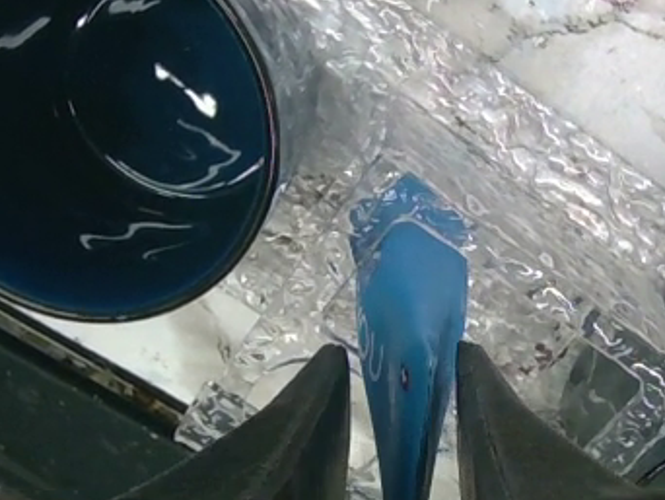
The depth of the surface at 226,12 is 15.9 cm.
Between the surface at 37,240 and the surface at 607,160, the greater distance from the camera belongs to the surface at 607,160.
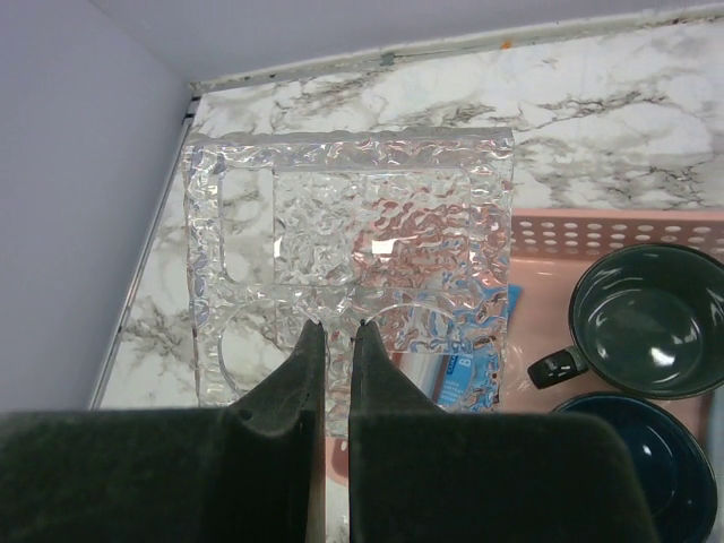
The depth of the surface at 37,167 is 53.3 cm.
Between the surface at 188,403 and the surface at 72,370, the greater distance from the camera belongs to the surface at 72,370.
